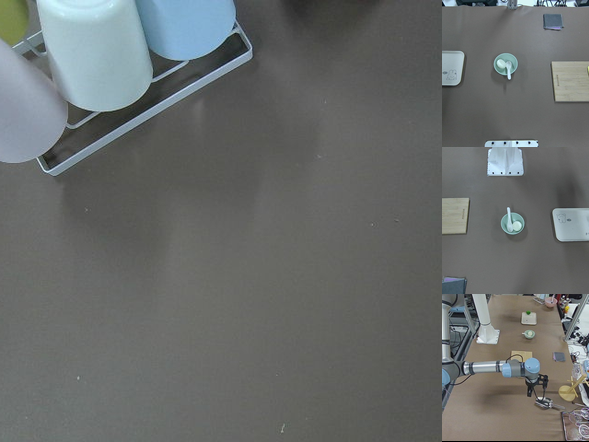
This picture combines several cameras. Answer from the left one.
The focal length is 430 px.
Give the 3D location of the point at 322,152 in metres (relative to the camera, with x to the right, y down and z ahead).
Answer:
(0.094, -0.063, 0.392)

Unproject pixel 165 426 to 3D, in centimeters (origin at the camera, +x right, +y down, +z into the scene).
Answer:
(-4.8, 18.0, 37.6)

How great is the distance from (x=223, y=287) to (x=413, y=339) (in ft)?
0.563

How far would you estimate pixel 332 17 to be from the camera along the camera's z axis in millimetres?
408

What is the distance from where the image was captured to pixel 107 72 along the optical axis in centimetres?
29.9

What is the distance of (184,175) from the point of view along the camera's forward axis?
1.324ft

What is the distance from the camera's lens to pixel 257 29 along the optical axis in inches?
16.32

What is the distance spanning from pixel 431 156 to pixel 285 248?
157 millimetres

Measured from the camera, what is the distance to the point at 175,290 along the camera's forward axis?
39.1 centimetres

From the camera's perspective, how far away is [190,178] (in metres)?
0.403

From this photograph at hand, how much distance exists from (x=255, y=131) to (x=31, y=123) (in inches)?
7.53

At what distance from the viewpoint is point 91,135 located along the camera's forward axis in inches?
16.37

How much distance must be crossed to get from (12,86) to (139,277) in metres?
0.188

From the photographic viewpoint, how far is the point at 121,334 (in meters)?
0.391

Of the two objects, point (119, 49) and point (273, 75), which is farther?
point (273, 75)

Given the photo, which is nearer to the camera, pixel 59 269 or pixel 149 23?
pixel 149 23

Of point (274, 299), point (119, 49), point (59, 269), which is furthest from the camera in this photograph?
point (59, 269)

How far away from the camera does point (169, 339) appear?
386mm

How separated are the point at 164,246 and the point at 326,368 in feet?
0.591

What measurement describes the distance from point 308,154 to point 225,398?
0.231m

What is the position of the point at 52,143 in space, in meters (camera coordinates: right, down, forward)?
(-0.128, -0.059, 0.332)

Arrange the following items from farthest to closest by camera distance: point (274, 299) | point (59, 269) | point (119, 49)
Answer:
1. point (59, 269)
2. point (274, 299)
3. point (119, 49)

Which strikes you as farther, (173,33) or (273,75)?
(273,75)
